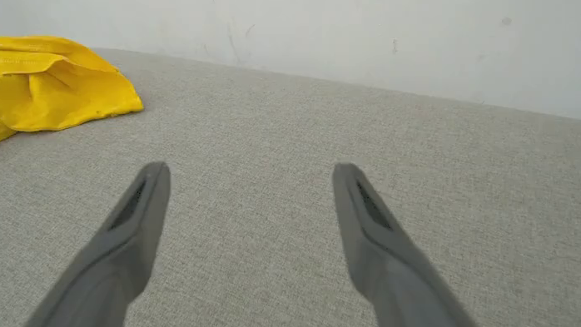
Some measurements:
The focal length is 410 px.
Prompt: Camera-to-surface at (230, 285) range? Reply in plain English.
Response: The surface at (230, 285) sits 228 mm from the camera.

Prompt: How far away does the surface at (365, 114) sit from the point where this was shot? Reply in plain English.
Response: The surface at (365, 114) has a depth from the camera of 383 mm.

Prompt: Is the surface at (38, 183) less than 700 mm out from the lens? Write 1 for yes and 0 for no.
Response: 1

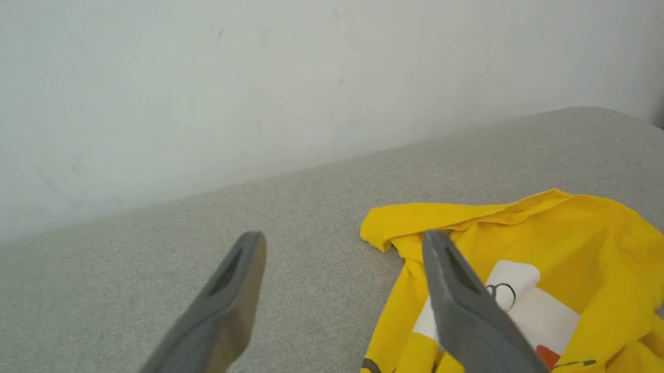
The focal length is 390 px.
Prompt: Camera-to-surface at (5, 338) range? Reply in plain English.
Response: The surface at (5, 338) sits 272 mm from the camera.

Prompt: How far away does the surface at (263, 164) sit from the point where this was shot? Reply in plain English.
Response: The surface at (263, 164) has a depth from the camera of 574 mm.

Prompt: Is the surface at (26, 224) less than 400 mm out from the lens? Write 1 for yes and 0 for no.
Response: 0

